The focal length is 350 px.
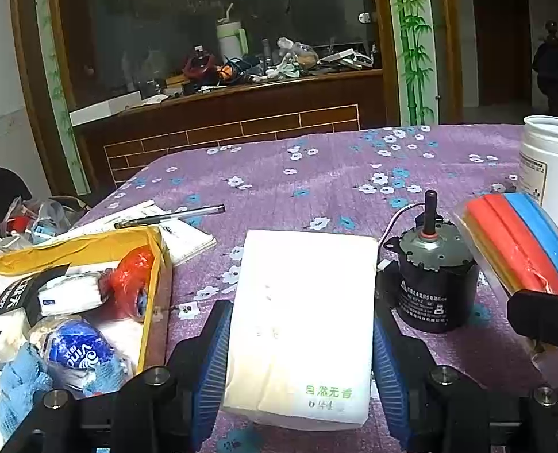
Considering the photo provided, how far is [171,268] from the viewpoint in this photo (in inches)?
12.65

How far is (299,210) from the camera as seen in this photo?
1.347ft

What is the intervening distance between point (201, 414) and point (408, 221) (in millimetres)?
320

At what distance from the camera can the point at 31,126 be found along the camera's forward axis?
1.27m

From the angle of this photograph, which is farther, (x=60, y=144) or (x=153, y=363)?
(x=60, y=144)

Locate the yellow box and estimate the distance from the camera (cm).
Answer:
[30,256], 30.8 cm

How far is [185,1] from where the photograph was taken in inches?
45.36

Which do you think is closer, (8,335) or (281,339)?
(281,339)

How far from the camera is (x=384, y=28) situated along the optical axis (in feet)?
3.35

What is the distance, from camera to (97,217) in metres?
0.45

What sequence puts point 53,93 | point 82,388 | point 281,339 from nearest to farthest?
point 281,339 → point 82,388 → point 53,93

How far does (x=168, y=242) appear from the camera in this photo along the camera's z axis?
1.245ft

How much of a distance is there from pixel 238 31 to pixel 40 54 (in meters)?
0.94

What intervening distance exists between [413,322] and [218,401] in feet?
0.55

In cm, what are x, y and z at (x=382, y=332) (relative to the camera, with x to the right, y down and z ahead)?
(3.0, 3.2, 9.8)

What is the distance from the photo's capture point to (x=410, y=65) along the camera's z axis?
119.4 centimetres

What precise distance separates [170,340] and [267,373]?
16.9 centimetres

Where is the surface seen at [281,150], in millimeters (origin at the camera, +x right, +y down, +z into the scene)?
(3, -131, 605)
